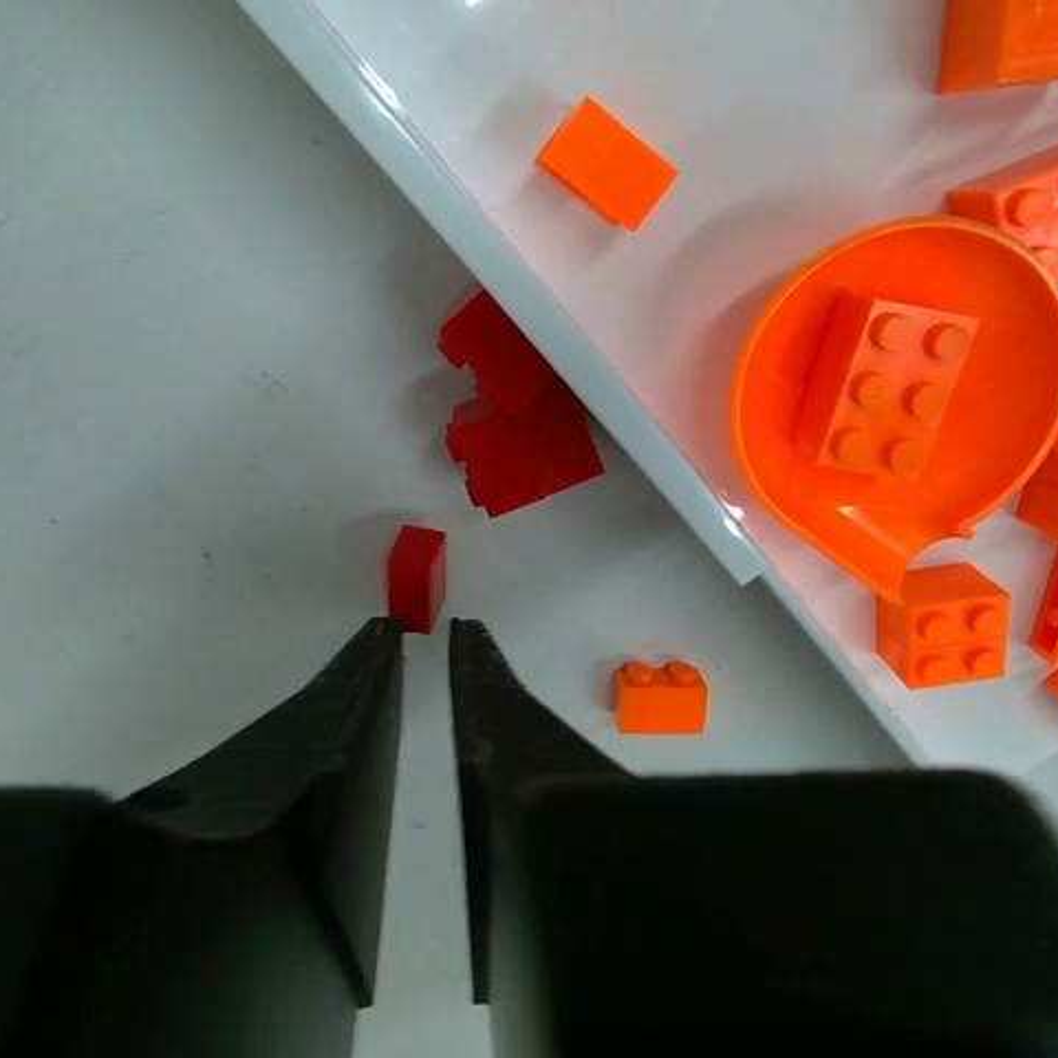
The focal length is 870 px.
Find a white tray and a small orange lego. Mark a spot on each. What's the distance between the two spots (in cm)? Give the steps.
White tray: pixel (796, 115), depth: about 12.4 cm
Small orange lego: pixel (591, 153), depth: about 11.3 cm
Gap in the image plane: about 3.3 cm
Depth gap = 12.4 - 11.3 = 1.1 cm
Total distance = sqrt(gap in the image plane^2 + depth gap^2) = sqrt(3.3^2 + 1.1^2) = 3.5 cm
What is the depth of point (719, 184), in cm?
12.7
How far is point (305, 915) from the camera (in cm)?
6.9
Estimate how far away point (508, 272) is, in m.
0.096
